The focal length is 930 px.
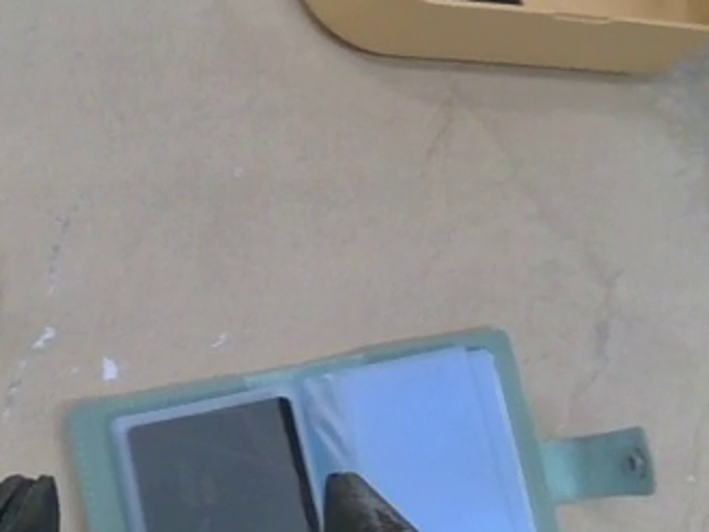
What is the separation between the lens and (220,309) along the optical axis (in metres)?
0.296

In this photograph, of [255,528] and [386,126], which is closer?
[255,528]

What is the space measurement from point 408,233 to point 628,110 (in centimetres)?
12.2

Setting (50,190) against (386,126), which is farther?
(386,126)

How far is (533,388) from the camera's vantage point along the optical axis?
0.341 meters

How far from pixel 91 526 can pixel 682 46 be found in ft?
0.940

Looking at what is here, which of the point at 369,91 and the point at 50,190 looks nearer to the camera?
the point at 50,190

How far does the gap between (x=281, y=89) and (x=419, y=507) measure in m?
0.150

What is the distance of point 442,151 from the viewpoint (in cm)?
35.2

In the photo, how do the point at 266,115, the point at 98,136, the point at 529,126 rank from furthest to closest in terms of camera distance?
the point at 529,126
the point at 266,115
the point at 98,136

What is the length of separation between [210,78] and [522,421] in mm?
160

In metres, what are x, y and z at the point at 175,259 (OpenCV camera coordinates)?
(-0.058, -0.002, 0.294)

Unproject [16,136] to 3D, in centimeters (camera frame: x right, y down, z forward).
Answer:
(-10.6, -4.1, 28.2)

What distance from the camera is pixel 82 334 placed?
0.899 feet

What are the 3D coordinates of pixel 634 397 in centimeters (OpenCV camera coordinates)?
(10.4, 5.0, 36.0)

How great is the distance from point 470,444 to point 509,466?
0.67 inches

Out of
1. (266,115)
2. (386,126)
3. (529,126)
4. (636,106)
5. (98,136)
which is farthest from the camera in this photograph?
(636,106)

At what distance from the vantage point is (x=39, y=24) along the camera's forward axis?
0.296 meters

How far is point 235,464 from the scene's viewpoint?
27.4 cm

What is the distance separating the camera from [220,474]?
271 mm

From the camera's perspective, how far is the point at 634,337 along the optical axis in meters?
0.368

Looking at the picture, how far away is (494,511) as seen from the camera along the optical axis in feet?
1.020

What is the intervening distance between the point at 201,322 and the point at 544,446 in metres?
0.131
